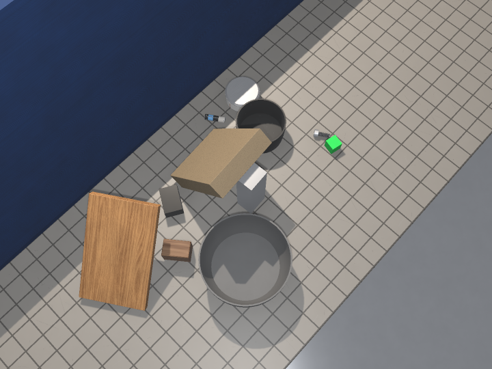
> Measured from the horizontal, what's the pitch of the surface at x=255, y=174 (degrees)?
0 deg
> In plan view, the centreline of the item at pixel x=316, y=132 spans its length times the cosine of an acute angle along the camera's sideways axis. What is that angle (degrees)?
13 deg
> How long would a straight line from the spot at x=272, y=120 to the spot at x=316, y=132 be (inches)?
4.5 inches
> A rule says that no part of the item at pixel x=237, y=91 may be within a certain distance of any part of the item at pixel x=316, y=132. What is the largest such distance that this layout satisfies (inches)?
6.1 inches
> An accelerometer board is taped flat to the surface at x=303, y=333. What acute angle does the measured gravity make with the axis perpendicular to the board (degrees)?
0 deg
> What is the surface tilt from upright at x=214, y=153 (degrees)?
38 deg
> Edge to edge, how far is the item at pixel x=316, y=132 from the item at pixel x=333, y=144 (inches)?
0.2 inches
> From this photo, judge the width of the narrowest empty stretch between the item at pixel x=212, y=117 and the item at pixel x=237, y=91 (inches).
1.2 inches
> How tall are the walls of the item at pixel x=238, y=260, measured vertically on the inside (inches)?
3.1 inches
